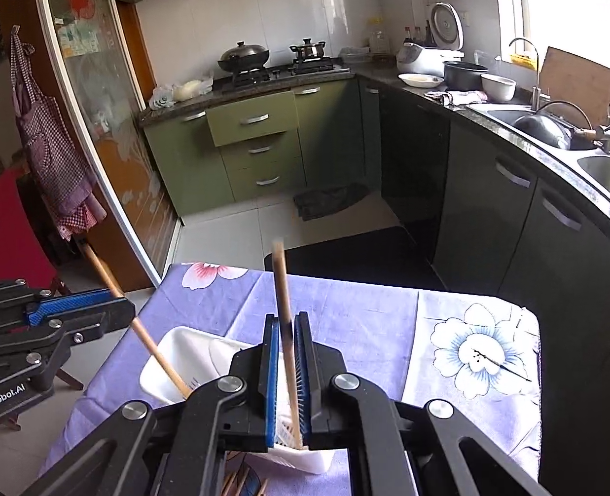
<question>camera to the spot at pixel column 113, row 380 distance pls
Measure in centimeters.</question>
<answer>35.5</answer>
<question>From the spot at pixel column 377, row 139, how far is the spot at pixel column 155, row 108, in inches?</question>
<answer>53.2</answer>
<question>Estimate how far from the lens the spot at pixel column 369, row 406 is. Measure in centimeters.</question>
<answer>6.8</answer>
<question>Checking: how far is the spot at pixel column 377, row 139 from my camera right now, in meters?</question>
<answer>1.572</answer>
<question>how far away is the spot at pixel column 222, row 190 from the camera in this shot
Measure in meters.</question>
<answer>1.856</answer>
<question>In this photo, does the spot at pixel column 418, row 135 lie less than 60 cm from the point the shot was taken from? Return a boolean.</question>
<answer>False</answer>
